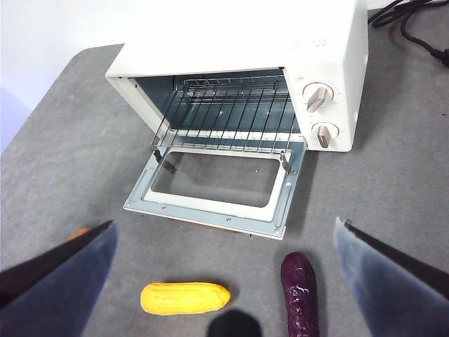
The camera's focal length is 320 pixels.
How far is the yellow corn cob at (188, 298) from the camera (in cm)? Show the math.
Physical size ~ 12.9 cm
Edges: (140, 298), (229, 298)
Size in the image = 229 - 140 = 89 px
Distance = focal length * physical size / size in the image = 320 * 12.9 / 89 = 46.4 cm
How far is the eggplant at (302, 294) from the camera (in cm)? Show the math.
Physical size ~ 4.0 cm
Edges: (284, 297), (316, 293)
Size in the image = sqrt((316 - 284)**2 + (297 - 293)**2) = 32 px
Distance = focal length * physical size / size in the image = 320 * 4.0 / 32 = 40.0 cm
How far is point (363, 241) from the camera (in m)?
0.111
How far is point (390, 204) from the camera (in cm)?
44.1
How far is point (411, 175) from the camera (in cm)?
45.2
